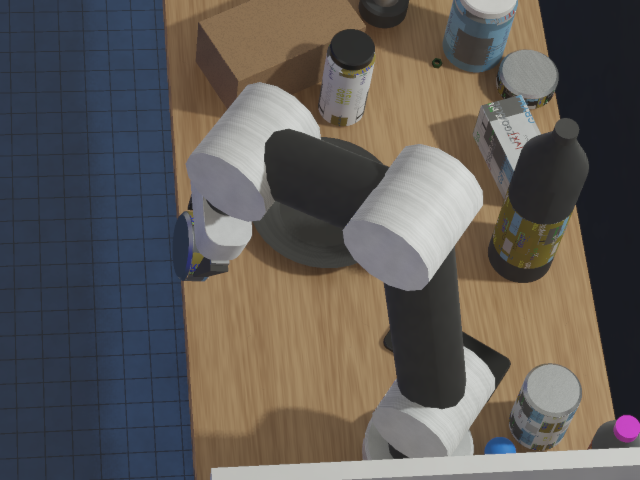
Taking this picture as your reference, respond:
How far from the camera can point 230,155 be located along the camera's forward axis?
209.0 cm

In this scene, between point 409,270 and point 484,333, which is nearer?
point 409,270

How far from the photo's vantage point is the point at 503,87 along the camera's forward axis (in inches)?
107.66

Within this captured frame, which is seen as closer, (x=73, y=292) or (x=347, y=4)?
(x=347, y=4)

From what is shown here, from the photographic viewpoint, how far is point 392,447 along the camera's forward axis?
94.85 inches

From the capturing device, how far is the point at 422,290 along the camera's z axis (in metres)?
2.083

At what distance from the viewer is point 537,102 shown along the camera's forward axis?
2733mm

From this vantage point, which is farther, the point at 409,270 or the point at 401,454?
the point at 401,454

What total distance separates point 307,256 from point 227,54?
0.298m

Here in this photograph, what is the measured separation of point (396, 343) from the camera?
2195mm

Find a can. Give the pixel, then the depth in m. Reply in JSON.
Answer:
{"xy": [545, 406], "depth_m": 2.396}

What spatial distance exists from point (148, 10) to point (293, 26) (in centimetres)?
130.3

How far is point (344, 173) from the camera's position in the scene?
80.81 inches

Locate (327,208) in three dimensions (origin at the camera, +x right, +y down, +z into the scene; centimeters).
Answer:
(0.8, -3.3, 206.3)

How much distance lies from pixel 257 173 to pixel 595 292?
1.514 m

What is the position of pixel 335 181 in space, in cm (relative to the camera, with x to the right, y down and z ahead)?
(1.6, -6.2, 205.4)

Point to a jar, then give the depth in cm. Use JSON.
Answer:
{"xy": [346, 77], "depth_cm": 259.8}

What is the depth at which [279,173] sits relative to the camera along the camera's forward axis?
209.0cm

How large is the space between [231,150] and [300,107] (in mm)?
99
